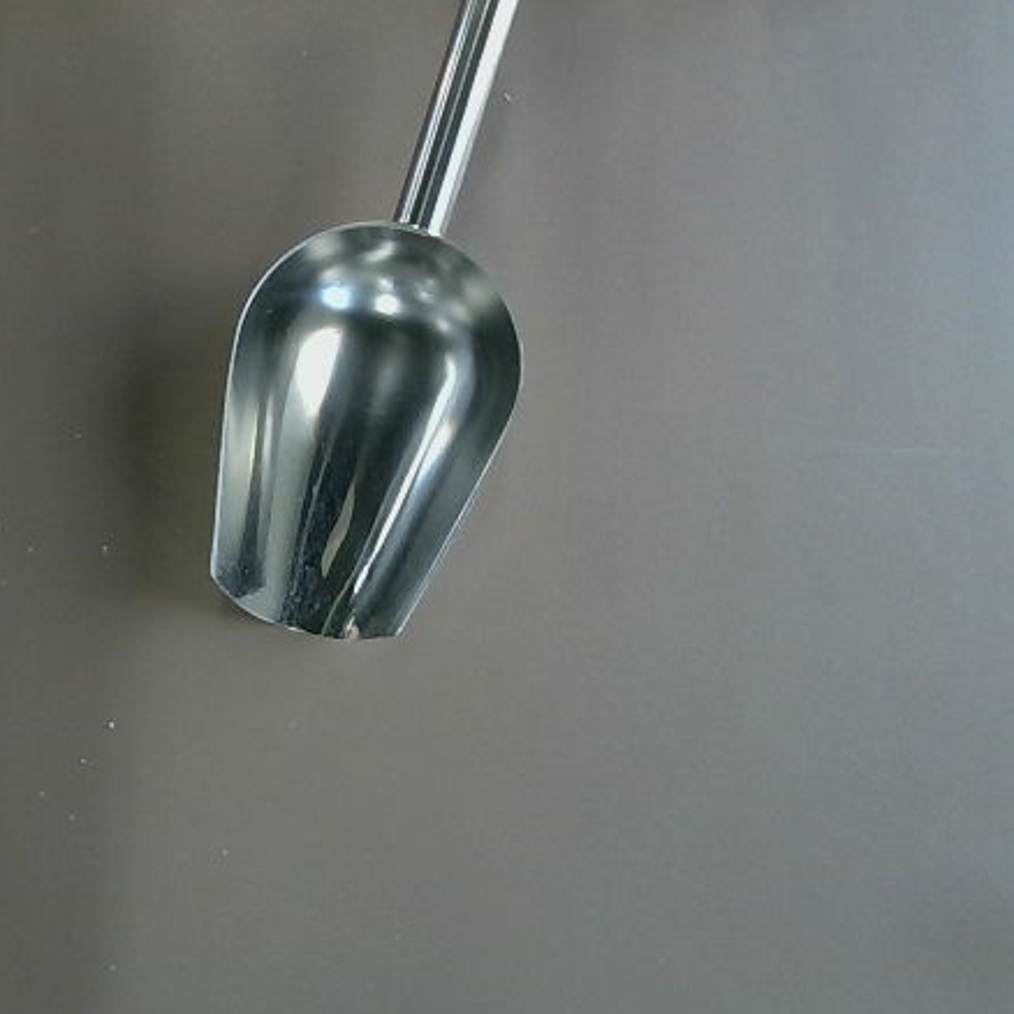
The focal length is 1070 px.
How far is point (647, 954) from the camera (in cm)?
39.0
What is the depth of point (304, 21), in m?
0.401
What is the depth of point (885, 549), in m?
0.399
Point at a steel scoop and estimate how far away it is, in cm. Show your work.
Position in the image: (371, 387)
Opposite edges: (275, 266), (507, 312)
Apparent span = √((507 - 275)² + (312 - 266)²) = 237 px
True span ≈ 7.8 cm
Distance = focal length × true span / apparent span = 1070 × 7.8 / 237 = 35.2 cm
